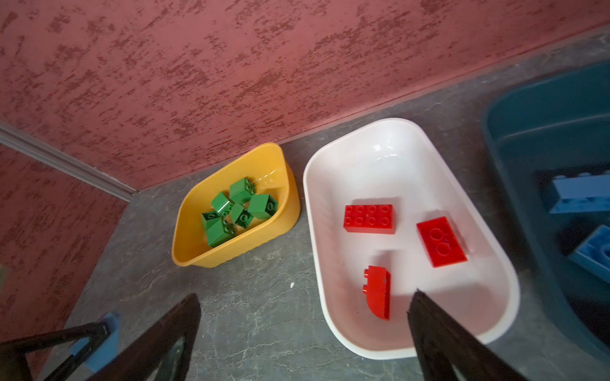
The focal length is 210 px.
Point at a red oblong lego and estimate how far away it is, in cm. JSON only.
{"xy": [365, 218], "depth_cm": 28.5}
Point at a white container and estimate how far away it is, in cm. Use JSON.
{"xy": [384, 164], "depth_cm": 32.8}
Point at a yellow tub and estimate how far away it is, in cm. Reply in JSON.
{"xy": [261, 165], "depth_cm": 43.3}
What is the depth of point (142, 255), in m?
0.532
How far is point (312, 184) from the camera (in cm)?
31.5
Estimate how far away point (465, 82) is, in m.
0.340
